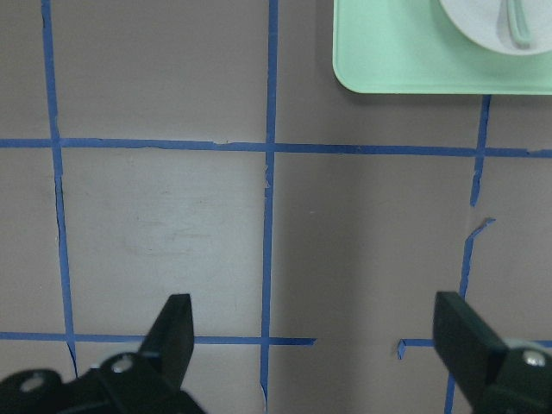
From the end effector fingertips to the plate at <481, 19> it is 40.0 centimeters.
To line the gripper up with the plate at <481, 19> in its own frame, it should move 18.9 centimeters right and 17.5 centimeters up.
